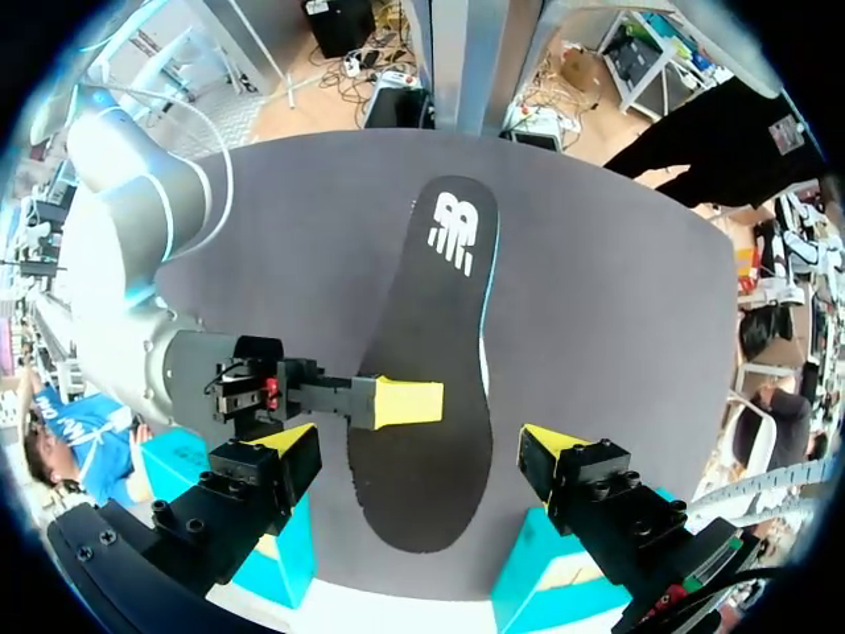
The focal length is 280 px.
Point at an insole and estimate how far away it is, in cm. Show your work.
Location: (417, 474)
Opposite edges: (362, 361), (478, 365)
Size in the image = √((478 - 362)² + (365 - 361)²) = 116 px
Physical size ≈ 6.3 cm
Depth = focal length × physical size / size in the image = 280 × 6.3 / 116 = 15.2 cm
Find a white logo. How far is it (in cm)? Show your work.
Location: (456, 217)
Opposite edges: (429, 230), (475, 237)
Size in the image = √((475 - 429)² + (237 - 230)²) = 47 px
Physical size ≈ 2.7 cm
Depth = focal length × physical size / size in the image = 280 × 2.7 / 47 = 16.1 cm
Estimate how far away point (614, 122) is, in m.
1.100
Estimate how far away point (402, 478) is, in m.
0.145
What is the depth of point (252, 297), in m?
0.423
